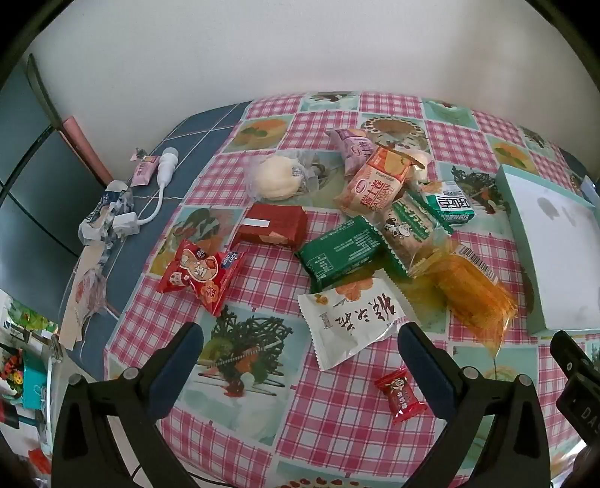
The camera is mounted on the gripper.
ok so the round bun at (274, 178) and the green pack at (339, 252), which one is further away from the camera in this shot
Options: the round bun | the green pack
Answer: the round bun
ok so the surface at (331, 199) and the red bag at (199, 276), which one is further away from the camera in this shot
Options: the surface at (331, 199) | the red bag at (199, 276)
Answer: the surface at (331, 199)
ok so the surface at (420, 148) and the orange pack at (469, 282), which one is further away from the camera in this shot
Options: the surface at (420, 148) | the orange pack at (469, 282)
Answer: the surface at (420, 148)
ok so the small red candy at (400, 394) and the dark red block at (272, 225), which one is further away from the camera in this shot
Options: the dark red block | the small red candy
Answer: the dark red block
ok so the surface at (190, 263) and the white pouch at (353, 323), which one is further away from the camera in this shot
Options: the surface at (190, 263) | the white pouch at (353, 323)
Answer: the surface at (190, 263)
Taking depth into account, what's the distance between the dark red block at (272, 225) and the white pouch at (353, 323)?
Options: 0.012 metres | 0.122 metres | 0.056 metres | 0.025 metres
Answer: 0.122 metres
